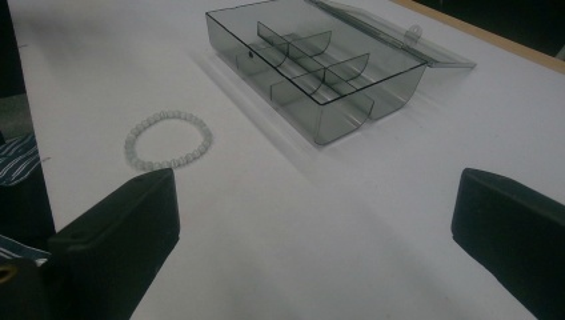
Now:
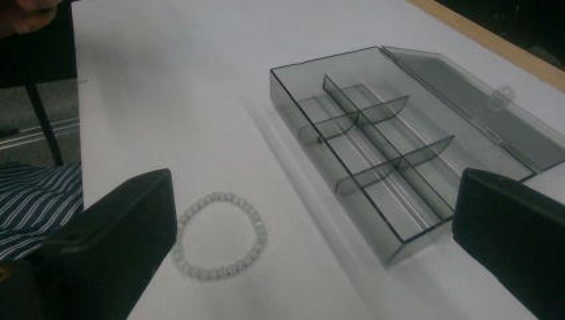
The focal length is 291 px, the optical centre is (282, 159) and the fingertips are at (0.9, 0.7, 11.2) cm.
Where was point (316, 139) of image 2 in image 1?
[255, 68]
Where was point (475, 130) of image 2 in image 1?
[382, 42]
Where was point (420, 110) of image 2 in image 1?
[344, 46]
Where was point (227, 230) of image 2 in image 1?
[176, 136]
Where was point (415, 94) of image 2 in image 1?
[337, 30]
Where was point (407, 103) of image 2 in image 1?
[331, 40]
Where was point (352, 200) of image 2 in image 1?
[289, 108]
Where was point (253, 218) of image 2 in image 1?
[199, 126]
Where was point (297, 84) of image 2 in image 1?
[232, 22]
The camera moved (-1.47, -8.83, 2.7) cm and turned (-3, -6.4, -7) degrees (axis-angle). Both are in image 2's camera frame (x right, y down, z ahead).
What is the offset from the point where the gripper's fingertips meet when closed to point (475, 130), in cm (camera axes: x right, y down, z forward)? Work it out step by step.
Same point in image 1: (382, 42)
Lens distortion: small
Corrected for the turn = (382, 42) rotated by (3, 6.4, 7) degrees = (438, 34)
Shift in y = 34 - 130 = -96 px
Pixels from centre = 34 - 159 = -125 px
Depth = (focal length × move down - pixels from centre × move ahead) / shift = (291 × (-8.83) - (-125) × 2.7) / (-96) = (-2569.53 - (-337.5)) / (-96) = -2232.03 / (-96) = 23.3 cm
Right of the camera ≈ 15.7 cm
Down from the camera ≈ -2.4 cm
From the fingertips = (right, down, depth) - fingertips = (15.7, -2.4, 23.3) - (0.9, 0.7, 11.2) = (14.8, -3.1, 12.1) cm
Is that point where the fingertips would close? no
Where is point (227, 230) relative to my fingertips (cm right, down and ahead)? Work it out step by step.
Same point in image 1: (176, 136)
Lens distortion: small
Corrected for the turn = (176, 136) rotated by (3, 6.4, 7) degrees = (215, 111)
Shift in y = 111 - 230 = -119 px
Pixels from centre = 111 - 159 = -48 px
Depth = (focal length × move down - pixels from centre × move ahead) / shift = (291 × (-8.83) - (-48) × 2.7) / (-119) = (-2569.53 - (-129.6)) / (-119) = -2439.93 / (-119) = 20.5 cm
Right of the camera = (x - centre x) × depth / focal length = (227 - 282) × 20.5 / 291 = -3.9 cm
Down from the camera = (y - centre y) × depth / focal length = (230 - 159) × 20.5 / 291 = 5.0 cm
From the fingertips = (right, down, depth) - fingertips = (-3.9, 5.0, 20.5) - (0.9, 0.7, 11.2) = (-4.8, 4.3, 9.3) cm
Is that point where the fingertips would close? no
